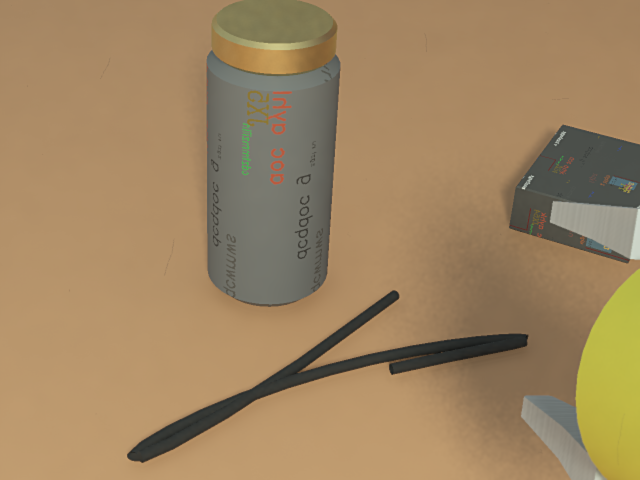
- Camera distance of the box at pixel (577, 180) (inches)?
- ~24.7 inches
- What's the range from the camera to the spot at pixel (411, 224) (inches)?
- ~25.0 inches
- Is the jar at pixel (270, 149) more distant from the camera than 40 inches?
- no
- Tell me the distance between the camera and the spot at pixel (600, 322). [inches]
- ~10.1 inches
- Looking at this photo, is the spot at pixel (163, 73) or the spot at pixel (90, 363) farther from where the picture was taken?
- the spot at pixel (163, 73)
- From where this photo was taken, how far away is the spot at pixel (589, 245) (inches)?
- ~24.3 inches
- Guess how far the spot at pixel (264, 98) is from the lens. [inches]
- ~19.5 inches
- Depth reading at the spot at pixel (295, 183) (inches)?
- ~20.6 inches
